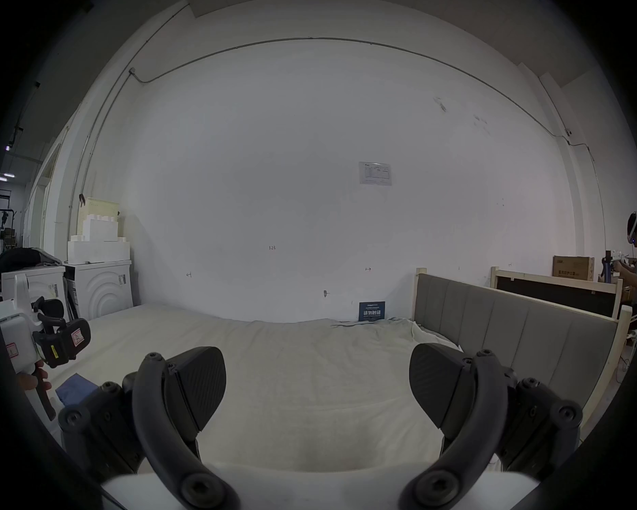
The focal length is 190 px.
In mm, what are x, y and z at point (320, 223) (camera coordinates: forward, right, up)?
(1194, 14, 198)

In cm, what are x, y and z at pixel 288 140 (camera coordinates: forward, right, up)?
(117.8, -20.6, 79.1)

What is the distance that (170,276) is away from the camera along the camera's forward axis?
3.920ft

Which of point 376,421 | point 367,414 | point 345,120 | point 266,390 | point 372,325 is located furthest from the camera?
point 345,120

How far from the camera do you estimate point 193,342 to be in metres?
0.72

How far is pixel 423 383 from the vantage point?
0.07 meters

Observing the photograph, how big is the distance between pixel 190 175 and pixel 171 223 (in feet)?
1.30

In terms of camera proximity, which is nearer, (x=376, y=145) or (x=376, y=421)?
(x=376, y=421)

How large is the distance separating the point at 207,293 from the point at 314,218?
2.954 ft

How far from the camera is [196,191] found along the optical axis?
1.18m

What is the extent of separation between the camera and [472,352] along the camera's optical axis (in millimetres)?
522

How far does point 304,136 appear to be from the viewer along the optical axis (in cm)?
117.7

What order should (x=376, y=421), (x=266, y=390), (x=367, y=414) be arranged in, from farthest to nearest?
(x=266, y=390) → (x=367, y=414) → (x=376, y=421)

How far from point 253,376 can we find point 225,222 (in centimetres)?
98.1

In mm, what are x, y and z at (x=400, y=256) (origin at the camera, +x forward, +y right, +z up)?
(1201, 541, -12)

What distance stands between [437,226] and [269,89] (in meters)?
1.68

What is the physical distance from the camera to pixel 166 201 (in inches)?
46.62

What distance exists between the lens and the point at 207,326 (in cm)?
94.1

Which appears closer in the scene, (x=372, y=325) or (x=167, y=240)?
(x=372, y=325)

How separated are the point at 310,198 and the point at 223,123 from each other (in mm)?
965

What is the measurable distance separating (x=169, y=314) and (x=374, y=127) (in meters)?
1.95

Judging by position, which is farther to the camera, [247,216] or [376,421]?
[247,216]

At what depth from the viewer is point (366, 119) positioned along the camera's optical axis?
46.24 inches
